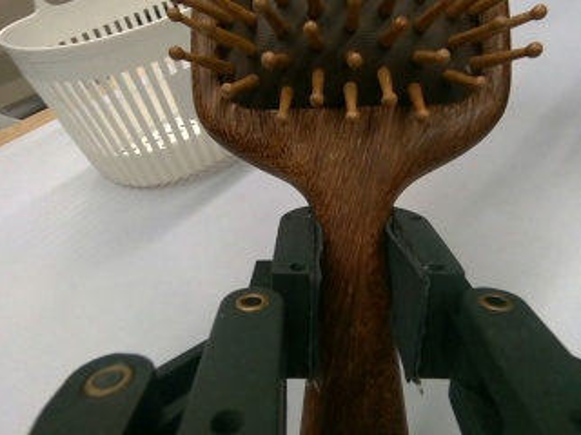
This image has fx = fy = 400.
Question: Distance of the surface at x=273, y=156 from the lens? Round it.
Answer: 9 cm.

Question: What's the distance between the surface at x=29, y=405 and the surface at x=304, y=49? Round it.
Answer: roughly 19 cm

Question: How far back from the hairbrush at x=353, y=164 is the surface at x=189, y=73 along the optical axis? Round it.
Answer: Close to 15 cm.

Question: What's the length of the vector from the surface at x=189, y=73 to the hairbrush at x=353, y=164? Round it.
Answer: About 18 cm.

